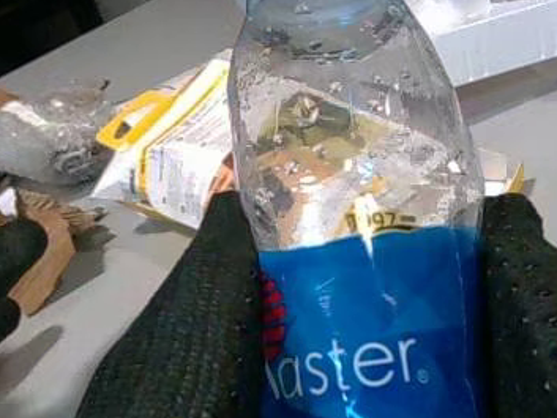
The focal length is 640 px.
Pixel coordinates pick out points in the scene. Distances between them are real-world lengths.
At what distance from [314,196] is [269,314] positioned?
0.016 meters

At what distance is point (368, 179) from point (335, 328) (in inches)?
0.78

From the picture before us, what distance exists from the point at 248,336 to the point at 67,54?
775 mm

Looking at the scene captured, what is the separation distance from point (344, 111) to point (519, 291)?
3.4 centimetres

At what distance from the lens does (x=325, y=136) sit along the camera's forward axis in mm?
86

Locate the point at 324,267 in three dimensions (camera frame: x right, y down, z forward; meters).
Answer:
(0.005, 0.007, 0.076)

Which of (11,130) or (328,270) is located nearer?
(328,270)

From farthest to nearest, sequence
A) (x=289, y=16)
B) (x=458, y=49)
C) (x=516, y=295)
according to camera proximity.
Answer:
(x=458, y=49)
(x=289, y=16)
(x=516, y=295)

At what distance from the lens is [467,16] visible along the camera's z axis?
16.30 inches

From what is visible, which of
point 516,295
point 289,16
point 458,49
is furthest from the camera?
point 458,49

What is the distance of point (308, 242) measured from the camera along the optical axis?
0.079m

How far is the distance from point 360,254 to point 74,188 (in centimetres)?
37.7

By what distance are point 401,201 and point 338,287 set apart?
0.014 metres

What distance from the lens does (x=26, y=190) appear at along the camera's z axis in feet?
1.348

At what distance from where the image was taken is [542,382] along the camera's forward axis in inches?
2.46

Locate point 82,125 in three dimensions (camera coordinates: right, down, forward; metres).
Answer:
(-0.134, -0.058, 0.440)

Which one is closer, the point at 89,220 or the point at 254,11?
the point at 254,11

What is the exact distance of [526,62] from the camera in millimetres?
340

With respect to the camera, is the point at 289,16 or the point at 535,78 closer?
the point at 289,16

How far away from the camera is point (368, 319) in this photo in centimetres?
7.3

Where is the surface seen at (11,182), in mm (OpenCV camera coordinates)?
(-180, -19, 440)

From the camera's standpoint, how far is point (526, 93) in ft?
1.160

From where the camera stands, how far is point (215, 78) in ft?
1.173
